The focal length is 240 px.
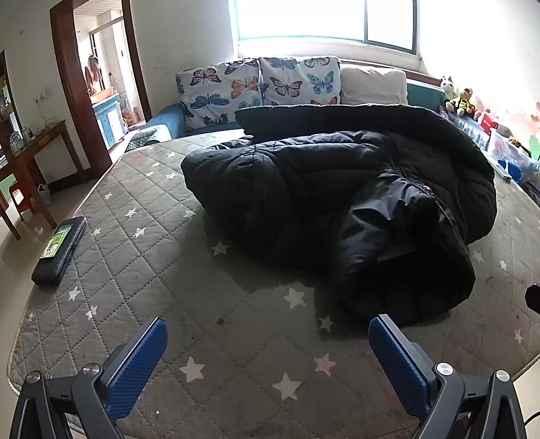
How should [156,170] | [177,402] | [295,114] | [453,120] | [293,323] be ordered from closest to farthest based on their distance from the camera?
[177,402]
[293,323]
[295,114]
[156,170]
[453,120]

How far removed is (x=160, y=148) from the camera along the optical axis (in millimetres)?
642

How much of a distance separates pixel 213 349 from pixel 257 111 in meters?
0.334

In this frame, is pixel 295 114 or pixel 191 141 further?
pixel 191 141

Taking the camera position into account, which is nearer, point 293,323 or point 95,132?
point 293,323

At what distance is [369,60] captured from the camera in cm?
184.3

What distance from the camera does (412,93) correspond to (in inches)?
59.94

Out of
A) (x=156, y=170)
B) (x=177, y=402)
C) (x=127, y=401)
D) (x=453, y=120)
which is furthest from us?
(x=453, y=120)

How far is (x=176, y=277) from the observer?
298 mm

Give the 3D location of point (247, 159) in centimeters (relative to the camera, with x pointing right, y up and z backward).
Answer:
(-2.5, 6.8, -26.9)

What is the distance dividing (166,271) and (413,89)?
6.834 ft

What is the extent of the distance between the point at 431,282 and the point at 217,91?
158.9cm

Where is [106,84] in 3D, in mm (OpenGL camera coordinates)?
(-2352, 2068, -2568)

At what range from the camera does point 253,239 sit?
28.4 centimetres

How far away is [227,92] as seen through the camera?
4.698 feet

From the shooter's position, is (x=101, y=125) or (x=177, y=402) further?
(x=101, y=125)

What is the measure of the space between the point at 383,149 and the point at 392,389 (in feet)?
0.838

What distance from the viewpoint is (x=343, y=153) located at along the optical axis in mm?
247

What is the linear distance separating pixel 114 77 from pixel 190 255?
3.828 metres

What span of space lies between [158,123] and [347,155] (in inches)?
50.16

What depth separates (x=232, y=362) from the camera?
0.698 ft

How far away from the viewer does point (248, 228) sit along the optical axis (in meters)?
0.275

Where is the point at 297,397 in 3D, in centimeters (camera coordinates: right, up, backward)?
(2.6, -16.4, -18.2)
